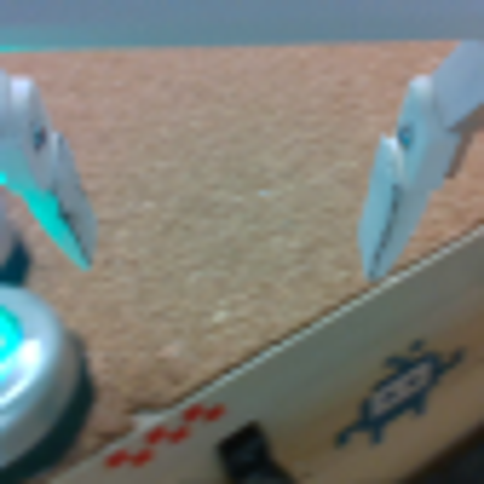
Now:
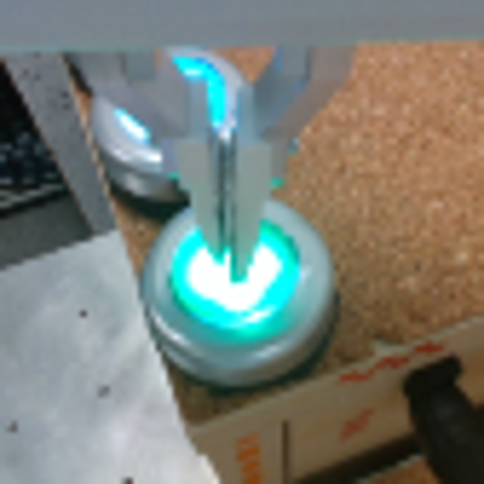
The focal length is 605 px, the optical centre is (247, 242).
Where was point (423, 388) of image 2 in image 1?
[236, 470]
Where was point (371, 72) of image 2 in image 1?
[142, 178]
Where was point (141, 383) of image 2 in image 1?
out of view
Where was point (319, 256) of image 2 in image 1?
[45, 330]
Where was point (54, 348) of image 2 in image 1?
out of view
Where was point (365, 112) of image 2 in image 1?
[136, 210]
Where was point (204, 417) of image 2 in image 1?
out of view
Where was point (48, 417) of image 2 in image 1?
out of view
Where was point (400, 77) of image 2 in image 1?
[168, 177]
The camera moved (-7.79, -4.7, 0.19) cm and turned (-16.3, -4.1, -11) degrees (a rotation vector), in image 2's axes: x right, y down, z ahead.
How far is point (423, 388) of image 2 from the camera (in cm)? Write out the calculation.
In image 1: (236, 470)
Lens distortion: small
Corrected for the turn = (236, 470) rotated by (16.3, 4.1, 11) degrees = (254, 287)
Disparity in x = 254 - 423 = -169 px
Pixels from centre = 254 - 247 = 7 px
Depth = (focal length * move right - pixels from centre * move ahead) / disparity = (605 * (-7.79) - 7 * 0.19) / (-169) = (-4712.95 - 1.33) / (-169) = -4714.28 / (-169) = 27.9 cm
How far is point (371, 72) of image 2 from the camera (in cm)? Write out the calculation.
In image 1: (142, 178)
Lens distortion: small
Corrected for the turn = (142, 178) rotated by (16.3, 4.1, 11) degrees = (212, -21)
Disparity in x = 212 - 371 = -159 px
Pixels from centre = 212 - 247 = -35 px
Depth = (focal length * move right - pixels from centre * move ahead) / disparity = (605 * (-7.79) - (-35) * 0.19) / (-159) = (-4712.95 - (-6.65)) / (-159) = -4706.3 / (-159) = 29.6 cm
